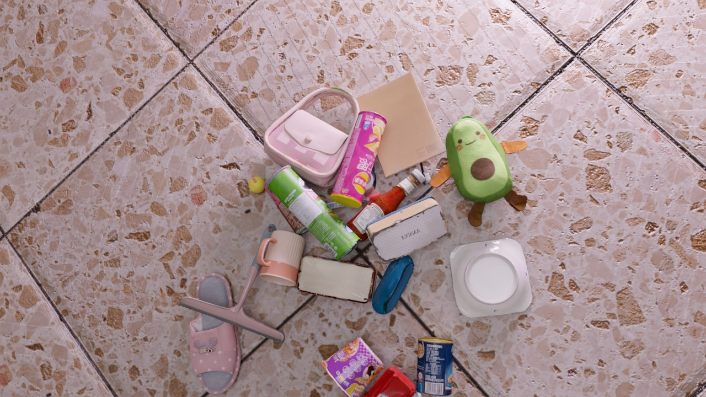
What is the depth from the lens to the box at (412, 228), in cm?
110.3
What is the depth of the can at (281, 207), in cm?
118.1
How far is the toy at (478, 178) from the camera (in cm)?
110.7
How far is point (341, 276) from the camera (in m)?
1.091
